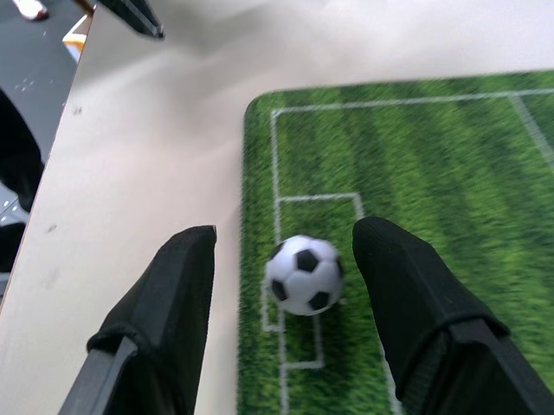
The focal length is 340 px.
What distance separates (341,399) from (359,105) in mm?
110

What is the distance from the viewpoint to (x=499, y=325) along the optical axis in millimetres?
60

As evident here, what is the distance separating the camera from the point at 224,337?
103mm

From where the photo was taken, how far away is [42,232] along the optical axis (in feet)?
0.420

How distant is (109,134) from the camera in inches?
5.99

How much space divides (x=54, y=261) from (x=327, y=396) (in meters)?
0.103

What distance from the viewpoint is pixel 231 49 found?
17.9 centimetres

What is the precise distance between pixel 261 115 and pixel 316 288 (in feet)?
0.276

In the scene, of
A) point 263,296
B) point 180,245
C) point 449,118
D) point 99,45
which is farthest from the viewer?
point 99,45

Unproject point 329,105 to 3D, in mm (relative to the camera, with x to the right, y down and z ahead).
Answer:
(24, -44, 146)

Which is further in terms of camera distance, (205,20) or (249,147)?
(205,20)

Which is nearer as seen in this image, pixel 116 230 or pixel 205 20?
pixel 116 230

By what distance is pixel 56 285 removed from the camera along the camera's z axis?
0.383ft

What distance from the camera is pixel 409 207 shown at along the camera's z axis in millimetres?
116

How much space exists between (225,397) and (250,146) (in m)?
0.090

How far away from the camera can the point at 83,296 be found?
115mm

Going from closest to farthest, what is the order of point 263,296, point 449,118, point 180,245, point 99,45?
1. point 180,245
2. point 263,296
3. point 449,118
4. point 99,45

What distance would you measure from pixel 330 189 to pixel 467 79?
0.081 meters

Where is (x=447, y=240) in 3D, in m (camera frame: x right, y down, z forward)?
(0.056, 0.011, 0.109)

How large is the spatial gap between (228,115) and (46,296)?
0.099m

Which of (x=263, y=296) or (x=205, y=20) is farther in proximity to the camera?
(x=205, y=20)

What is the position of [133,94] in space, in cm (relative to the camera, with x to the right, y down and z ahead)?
(-6.7, -5.5, 16.5)

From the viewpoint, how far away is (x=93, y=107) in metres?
0.162
